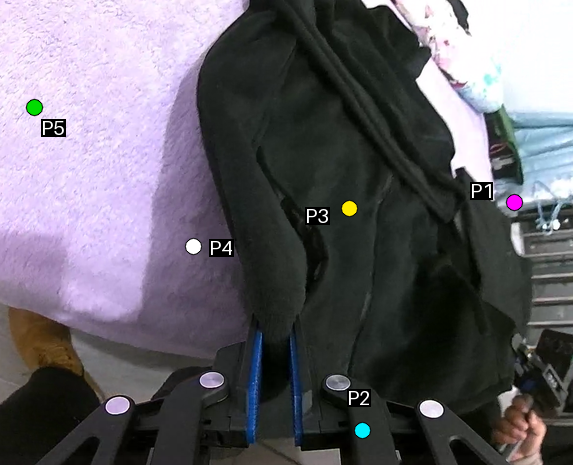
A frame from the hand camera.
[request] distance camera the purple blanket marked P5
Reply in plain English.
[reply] 120 millimeters or so.
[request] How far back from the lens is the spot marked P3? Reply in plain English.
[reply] The spot marked P3 sits about 309 millimeters away.
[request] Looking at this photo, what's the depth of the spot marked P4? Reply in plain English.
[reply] The spot marked P4 sits about 189 millimeters away.
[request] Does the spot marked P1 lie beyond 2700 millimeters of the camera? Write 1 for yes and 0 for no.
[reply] 0
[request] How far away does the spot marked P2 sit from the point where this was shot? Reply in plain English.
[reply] I'd say 57 millimeters.
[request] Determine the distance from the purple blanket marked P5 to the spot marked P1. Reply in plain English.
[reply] About 1828 millimeters.
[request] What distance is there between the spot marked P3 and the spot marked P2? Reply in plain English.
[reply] Roughly 266 millimeters in a straight line.
